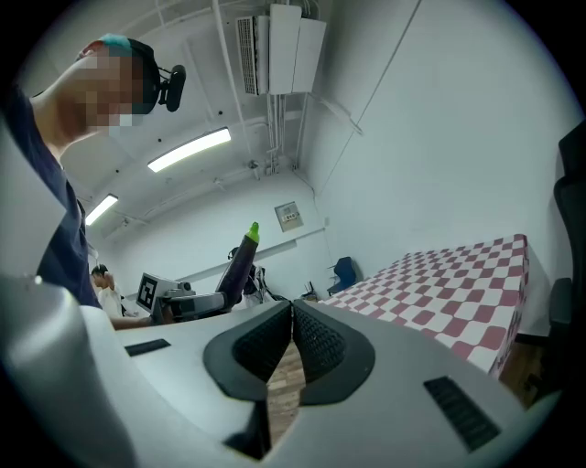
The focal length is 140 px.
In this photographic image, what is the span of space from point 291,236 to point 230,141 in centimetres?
211.7

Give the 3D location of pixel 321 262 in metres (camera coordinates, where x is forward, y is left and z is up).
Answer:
(2.780, -0.592, -0.627)

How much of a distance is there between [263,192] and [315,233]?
1.44 m

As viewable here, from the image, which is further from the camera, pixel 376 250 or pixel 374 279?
pixel 376 250

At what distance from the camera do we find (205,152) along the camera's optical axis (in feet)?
6.56

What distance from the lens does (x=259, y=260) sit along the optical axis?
107.74 inches

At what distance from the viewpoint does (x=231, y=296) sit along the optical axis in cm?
20.4

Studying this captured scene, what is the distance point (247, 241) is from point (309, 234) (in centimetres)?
267.6

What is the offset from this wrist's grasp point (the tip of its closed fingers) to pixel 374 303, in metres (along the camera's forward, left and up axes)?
(0.542, -0.451, -0.336)

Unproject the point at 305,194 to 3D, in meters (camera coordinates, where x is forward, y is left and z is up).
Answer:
(2.984, -0.270, 0.847)

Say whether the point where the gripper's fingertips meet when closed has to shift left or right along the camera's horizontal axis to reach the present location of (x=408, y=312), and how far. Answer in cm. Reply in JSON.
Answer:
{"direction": "right", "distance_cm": 49.4}

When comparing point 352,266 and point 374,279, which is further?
point 352,266

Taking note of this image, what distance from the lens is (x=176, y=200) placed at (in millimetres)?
2563

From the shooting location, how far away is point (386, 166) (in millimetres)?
1055

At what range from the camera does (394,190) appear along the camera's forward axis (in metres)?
1.08

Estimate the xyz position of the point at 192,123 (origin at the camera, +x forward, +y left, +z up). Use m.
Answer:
(1.417, 1.445, 1.569)

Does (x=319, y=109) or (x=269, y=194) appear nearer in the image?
(x=319, y=109)

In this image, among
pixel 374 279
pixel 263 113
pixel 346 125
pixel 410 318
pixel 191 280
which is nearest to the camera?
pixel 410 318

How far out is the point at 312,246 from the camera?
9.282 ft

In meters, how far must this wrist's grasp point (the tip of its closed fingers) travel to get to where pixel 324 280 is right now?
2.86

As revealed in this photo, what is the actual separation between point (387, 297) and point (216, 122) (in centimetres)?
276.5

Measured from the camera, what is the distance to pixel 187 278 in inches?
98.33

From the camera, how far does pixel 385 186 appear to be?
1174mm

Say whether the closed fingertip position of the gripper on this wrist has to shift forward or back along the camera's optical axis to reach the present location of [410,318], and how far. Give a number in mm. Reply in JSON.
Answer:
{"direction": "forward", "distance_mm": 284}

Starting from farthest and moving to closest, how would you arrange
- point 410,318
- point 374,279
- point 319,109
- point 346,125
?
point 319,109 > point 346,125 > point 374,279 > point 410,318

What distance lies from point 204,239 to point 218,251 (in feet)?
1.42

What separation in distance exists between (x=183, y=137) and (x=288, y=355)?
342.4 cm
